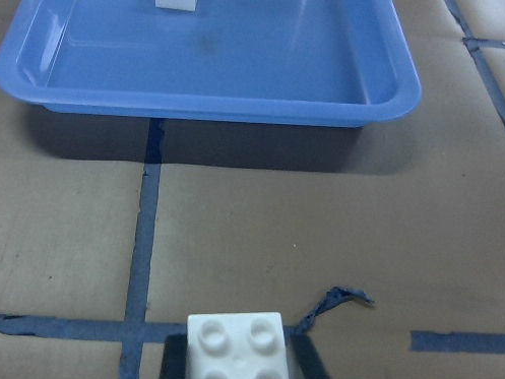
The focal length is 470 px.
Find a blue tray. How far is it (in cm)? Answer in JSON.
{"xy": [293, 40], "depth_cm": 36.6}
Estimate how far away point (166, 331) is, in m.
0.230
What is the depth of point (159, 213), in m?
0.269
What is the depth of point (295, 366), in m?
0.140
